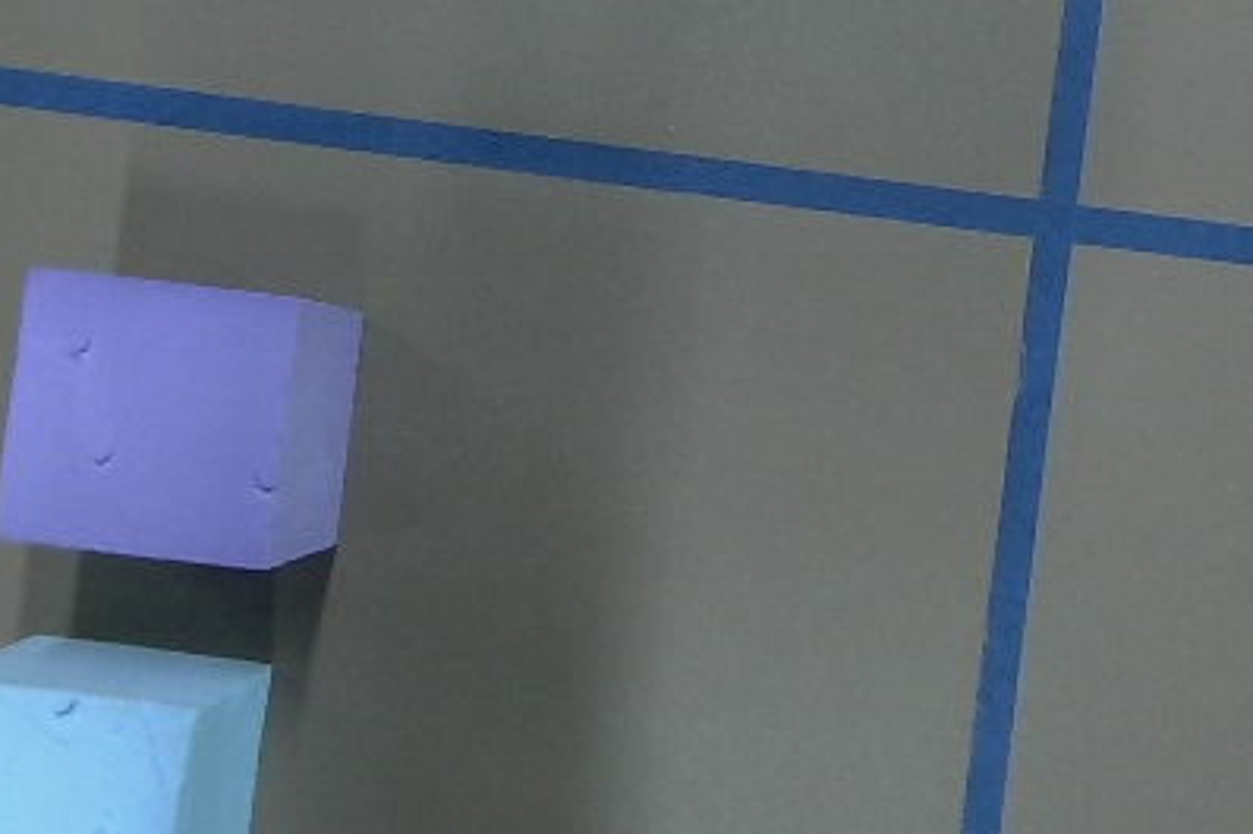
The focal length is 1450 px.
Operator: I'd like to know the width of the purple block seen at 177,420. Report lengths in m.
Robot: about 0.08 m
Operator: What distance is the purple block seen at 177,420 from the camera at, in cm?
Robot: about 32 cm
